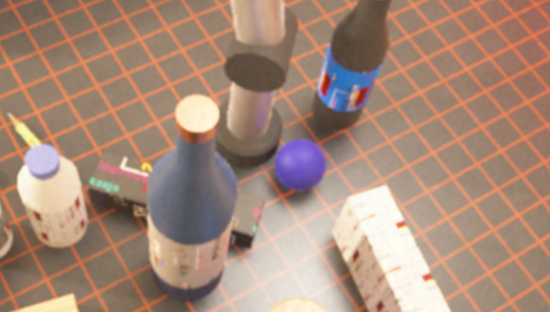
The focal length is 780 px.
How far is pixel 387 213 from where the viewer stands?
0.773 meters

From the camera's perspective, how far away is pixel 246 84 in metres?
0.746

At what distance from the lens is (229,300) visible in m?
0.798

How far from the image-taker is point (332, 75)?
84.0 cm

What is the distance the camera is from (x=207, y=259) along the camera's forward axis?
700mm

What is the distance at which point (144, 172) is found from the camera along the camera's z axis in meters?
0.818

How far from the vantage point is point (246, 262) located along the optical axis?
0.821 metres

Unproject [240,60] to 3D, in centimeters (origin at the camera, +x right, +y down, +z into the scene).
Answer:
(-3.2, -8.7, 71.5)

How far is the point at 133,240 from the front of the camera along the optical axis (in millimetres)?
817

